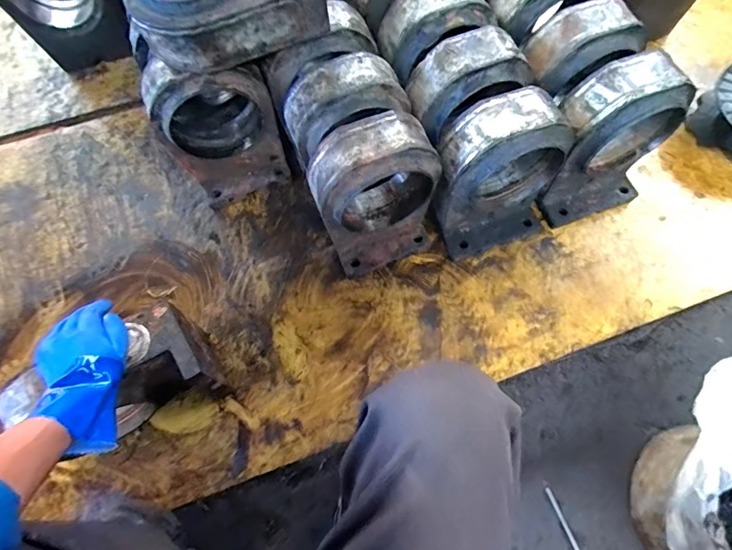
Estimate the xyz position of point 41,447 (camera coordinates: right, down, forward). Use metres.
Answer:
(-0.367, 0.195, 0.466)

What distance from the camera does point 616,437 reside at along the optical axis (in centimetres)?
76.0

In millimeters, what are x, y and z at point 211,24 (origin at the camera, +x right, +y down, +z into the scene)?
(-230, -373, 615)

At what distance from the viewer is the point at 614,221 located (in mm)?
920

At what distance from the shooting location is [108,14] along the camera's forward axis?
3.186ft

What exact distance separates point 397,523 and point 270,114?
2.550 feet

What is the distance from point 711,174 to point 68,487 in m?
1.524

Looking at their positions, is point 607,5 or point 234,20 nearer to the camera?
point 234,20

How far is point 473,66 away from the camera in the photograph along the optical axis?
0.692 meters

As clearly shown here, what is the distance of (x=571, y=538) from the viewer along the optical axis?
0.726 m

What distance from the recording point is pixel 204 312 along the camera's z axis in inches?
34.47

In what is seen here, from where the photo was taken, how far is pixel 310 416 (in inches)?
31.31

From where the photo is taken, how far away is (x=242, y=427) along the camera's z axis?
79.1 cm

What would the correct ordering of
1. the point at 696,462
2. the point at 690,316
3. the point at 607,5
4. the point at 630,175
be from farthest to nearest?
the point at 630,175
the point at 690,316
the point at 607,5
the point at 696,462

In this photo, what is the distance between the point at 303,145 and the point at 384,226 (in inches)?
8.57

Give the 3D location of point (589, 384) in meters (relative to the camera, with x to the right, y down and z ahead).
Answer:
(0.430, 0.211, 0.795)

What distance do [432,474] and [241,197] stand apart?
2.593 feet

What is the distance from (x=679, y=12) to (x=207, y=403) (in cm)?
148.4

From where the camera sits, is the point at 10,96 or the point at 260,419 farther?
the point at 10,96

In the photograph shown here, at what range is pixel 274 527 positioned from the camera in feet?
2.412

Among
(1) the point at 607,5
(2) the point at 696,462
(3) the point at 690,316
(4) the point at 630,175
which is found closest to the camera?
(2) the point at 696,462

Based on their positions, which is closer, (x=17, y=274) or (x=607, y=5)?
(x=607, y=5)

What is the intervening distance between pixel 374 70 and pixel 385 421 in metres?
0.594
